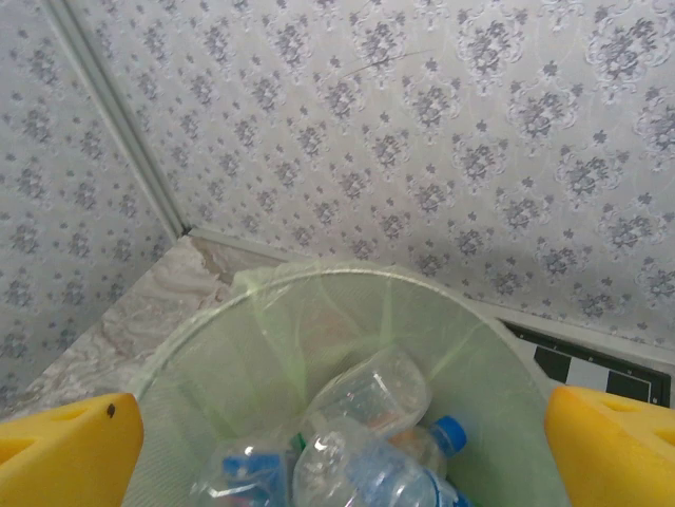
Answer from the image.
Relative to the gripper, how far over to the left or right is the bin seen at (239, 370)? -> Roughly 3.2in to the left for the bin seen at (239, 370).
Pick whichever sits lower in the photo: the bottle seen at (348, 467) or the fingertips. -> In the photo, the bottle seen at (348, 467) appears lower than the fingertips.
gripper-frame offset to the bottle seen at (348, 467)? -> In the gripper's frame, the offset from the fingertips to the bottle seen at (348, 467) is 0.2in to the right, 6.2in down and 4.1in forward.
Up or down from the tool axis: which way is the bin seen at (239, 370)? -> For pointing at the bin seen at (239, 370), the required vertical shift in the gripper's frame is down.
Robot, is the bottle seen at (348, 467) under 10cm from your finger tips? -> no
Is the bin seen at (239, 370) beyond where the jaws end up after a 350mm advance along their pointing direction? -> no
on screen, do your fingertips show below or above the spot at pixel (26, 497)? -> In the image, the fingertips are above the spot at pixel (26, 497).
